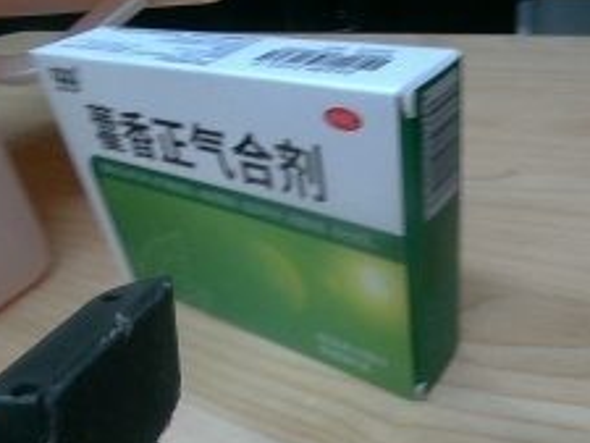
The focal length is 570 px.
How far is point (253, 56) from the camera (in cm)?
14.7
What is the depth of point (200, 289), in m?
0.20
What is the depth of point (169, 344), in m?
0.09
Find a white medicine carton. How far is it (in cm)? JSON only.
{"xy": [266, 148], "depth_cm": 14.6}
